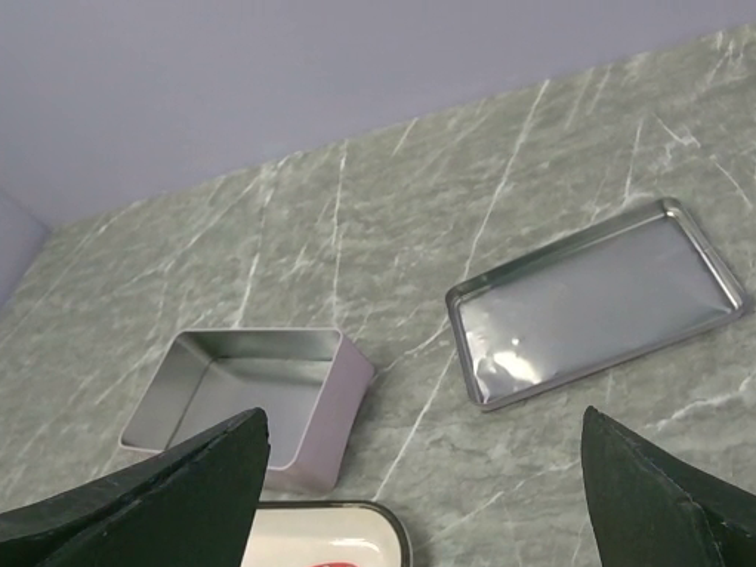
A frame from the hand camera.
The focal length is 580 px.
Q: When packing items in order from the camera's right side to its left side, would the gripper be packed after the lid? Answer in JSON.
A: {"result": "yes"}
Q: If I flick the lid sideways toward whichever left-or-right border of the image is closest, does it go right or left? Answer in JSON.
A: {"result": "right"}
